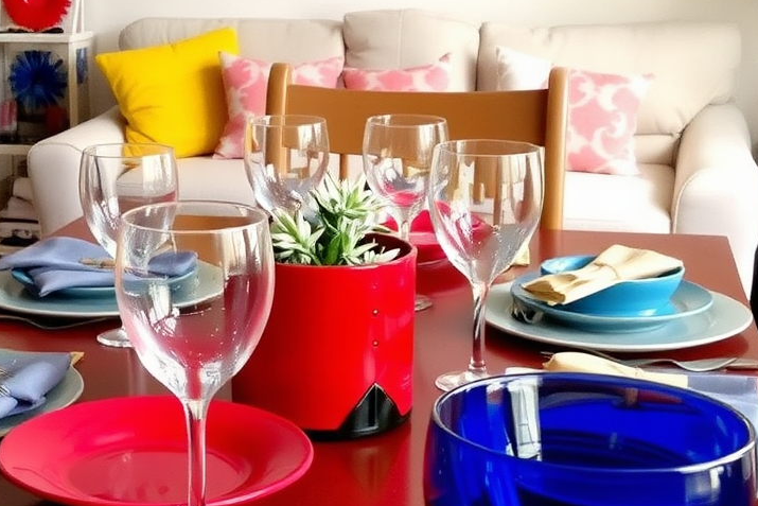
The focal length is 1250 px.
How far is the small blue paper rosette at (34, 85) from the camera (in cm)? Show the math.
Opposite edges: (37, 50), (37, 113)
Physical span ≈ 20.7 cm
Span in pixels = 113 − 50 = 63 px
Depth = focal length × physical span ÷ span in pixels = 1250 × 20.7 ÷ 63 = 410.7 cm
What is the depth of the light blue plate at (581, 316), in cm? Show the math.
Opposite edges: (512, 301), (712, 303)
Physical span ≈ 18.7 cm
Span in pixels = √((712 − 512)² + (303 − 301)²) = 200 px
Depth = focal length × physical span ÷ span in pixels = 1250 × 18.7 ÷ 200 = 116.9 cm
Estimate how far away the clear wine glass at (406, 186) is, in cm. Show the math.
Opposite edges: (440, 118), (402, 239)
Physical span ≈ 12.5 cm
Span in pixels = √((440 − 402)² + (239 − 118)²) = 127 px
Depth = focal length × physical span ÷ span in pixels = 1250 × 12.5 ÷ 127 = 123.0 cm
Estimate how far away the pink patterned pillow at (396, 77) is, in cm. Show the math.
Opposite edges: (341, 76), (450, 74)
Physical span ≈ 30.5 cm
Span in pixels = √((450 − 341)² + (76 − 74)²) = 109 px
Depth = focal length × physical span ÷ span in pixels = 1250 × 30.5 ÷ 109 = 349.8 cm
